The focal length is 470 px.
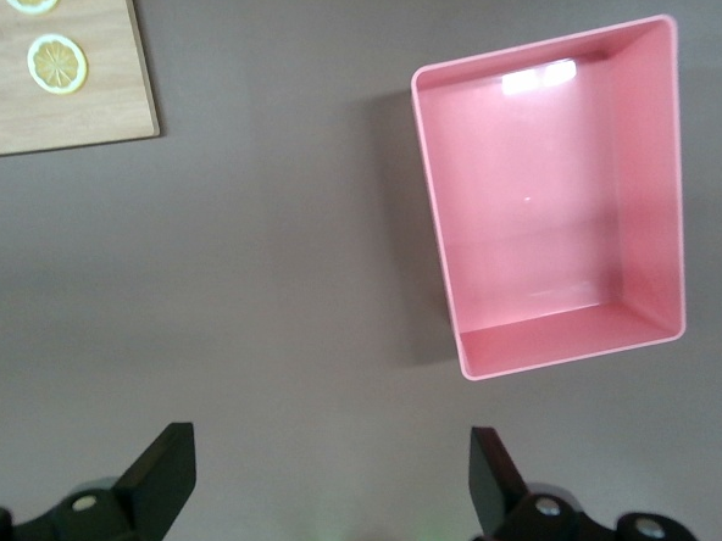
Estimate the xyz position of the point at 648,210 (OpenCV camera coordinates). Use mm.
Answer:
(311, -65, 502)

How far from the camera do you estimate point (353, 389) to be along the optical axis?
62.0cm

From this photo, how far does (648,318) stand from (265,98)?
0.503 metres

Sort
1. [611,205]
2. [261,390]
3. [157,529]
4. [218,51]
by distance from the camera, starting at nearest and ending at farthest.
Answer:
[157,529] → [218,51] → [611,205] → [261,390]

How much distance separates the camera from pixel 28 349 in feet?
1.968

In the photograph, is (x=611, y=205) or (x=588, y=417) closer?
(x=611, y=205)

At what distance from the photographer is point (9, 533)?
0.338 ft

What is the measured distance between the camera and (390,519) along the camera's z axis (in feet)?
2.218

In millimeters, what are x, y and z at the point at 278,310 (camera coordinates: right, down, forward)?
(-102, 49, 589)

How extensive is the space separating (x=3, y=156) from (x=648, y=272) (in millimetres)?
745

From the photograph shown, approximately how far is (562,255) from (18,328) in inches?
26.81

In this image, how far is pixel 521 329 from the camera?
573 millimetres

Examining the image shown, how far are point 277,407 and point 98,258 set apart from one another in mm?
290

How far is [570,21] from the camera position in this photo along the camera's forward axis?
50.2 centimetres

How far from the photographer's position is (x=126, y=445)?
639 mm

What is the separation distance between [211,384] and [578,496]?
53.6 centimetres

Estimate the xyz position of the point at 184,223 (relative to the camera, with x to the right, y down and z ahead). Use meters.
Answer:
(-0.208, -0.056, 0.560)

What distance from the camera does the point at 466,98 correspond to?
521 mm

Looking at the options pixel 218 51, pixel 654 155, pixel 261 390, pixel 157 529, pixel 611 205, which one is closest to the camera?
pixel 157 529

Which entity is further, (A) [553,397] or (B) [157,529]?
(A) [553,397]

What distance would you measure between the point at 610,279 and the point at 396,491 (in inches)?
15.94

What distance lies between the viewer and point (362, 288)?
58.3 cm

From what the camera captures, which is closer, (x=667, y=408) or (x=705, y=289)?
(x=705, y=289)
